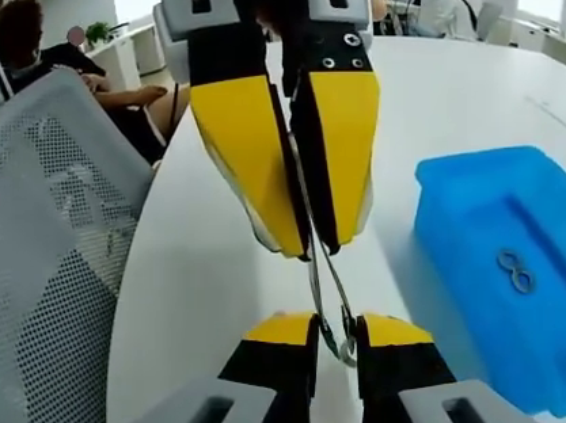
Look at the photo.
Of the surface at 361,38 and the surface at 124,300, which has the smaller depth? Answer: the surface at 361,38
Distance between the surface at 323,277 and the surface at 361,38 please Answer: 13.8 cm
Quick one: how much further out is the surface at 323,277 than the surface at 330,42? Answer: 10.1 cm
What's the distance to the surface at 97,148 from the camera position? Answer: 23.9 cm
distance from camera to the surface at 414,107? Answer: 32.4 cm
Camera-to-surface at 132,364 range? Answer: 14.4 cm
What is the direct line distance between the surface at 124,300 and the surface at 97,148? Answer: 15.3 cm
